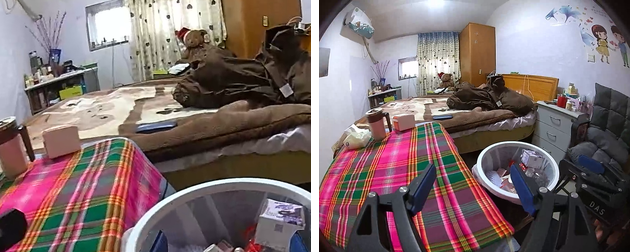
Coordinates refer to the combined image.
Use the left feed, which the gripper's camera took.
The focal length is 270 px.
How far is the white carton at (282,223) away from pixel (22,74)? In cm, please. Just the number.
279
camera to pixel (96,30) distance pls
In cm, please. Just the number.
281
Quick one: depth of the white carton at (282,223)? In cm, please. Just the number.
24
